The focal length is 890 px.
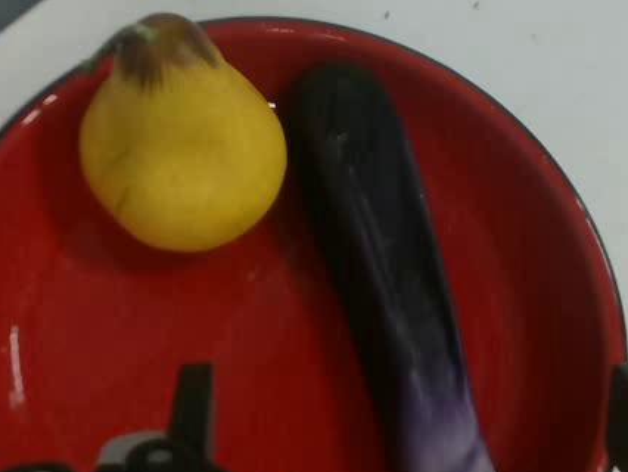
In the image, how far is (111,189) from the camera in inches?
12.37

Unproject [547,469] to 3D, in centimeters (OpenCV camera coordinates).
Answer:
(8.0, 8.0, 31.3)

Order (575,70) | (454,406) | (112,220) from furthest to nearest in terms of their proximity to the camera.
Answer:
(575,70), (112,220), (454,406)

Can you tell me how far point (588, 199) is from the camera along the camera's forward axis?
0.39m

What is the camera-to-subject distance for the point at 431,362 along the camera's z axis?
0.30 m

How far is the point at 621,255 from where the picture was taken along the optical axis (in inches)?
14.96

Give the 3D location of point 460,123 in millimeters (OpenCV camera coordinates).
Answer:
(60, -46, 365)

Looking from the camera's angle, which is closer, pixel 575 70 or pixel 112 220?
pixel 112 220

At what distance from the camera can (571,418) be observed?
0.32m

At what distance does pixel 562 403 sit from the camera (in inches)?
12.80

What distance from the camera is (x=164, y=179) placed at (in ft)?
0.99

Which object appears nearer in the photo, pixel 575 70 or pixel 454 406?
pixel 454 406

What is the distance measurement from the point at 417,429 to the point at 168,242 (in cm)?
10.8

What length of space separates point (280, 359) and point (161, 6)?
0.17 metres

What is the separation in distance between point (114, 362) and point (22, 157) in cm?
8.4

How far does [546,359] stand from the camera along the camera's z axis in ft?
1.11

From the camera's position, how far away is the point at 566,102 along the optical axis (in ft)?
1.34

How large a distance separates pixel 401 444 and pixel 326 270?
7.9 cm

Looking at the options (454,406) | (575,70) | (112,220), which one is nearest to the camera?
(454,406)

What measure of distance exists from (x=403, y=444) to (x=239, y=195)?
101 mm

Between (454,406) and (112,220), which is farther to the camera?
(112,220)

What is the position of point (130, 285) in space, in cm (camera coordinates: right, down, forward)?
(-7.0, 1.9, 33.8)

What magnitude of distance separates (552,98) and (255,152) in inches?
6.37
